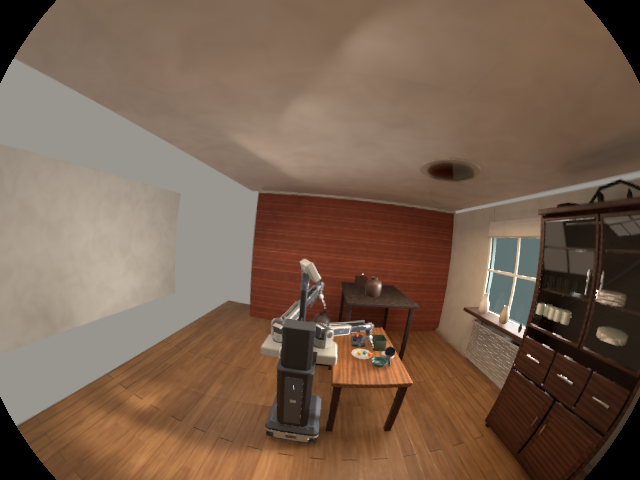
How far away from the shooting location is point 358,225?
4.24 m

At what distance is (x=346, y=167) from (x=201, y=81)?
6.475 feet

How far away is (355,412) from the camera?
1.82 m

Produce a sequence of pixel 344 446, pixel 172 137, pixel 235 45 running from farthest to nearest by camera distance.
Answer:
pixel 172 137
pixel 344 446
pixel 235 45

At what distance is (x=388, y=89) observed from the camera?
1003mm

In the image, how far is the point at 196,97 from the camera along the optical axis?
3.637 ft

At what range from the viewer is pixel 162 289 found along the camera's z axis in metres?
4.31

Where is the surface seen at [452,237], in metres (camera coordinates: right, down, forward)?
(2.930, -0.055, 4.132)

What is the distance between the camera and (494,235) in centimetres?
264.3

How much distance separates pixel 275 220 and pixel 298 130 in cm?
278.4

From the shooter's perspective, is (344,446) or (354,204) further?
(354,204)

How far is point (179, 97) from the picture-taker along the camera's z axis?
3.497 ft

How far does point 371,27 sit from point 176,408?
10.629 ft

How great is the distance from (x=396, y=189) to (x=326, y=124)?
216.4 centimetres

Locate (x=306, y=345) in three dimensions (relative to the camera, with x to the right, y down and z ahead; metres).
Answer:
(-0.092, 0.719, 1.342)

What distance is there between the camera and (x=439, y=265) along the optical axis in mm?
4156

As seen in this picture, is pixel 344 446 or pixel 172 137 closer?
pixel 344 446

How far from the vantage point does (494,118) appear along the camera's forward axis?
0.93 meters

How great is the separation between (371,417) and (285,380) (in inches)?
50.42

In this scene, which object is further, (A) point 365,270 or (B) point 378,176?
(A) point 365,270

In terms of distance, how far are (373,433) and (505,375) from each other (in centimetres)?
199.7

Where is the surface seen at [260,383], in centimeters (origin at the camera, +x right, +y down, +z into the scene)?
(-74.6, 180.0, 220.8)

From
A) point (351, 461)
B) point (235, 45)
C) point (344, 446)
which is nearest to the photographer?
point (235, 45)
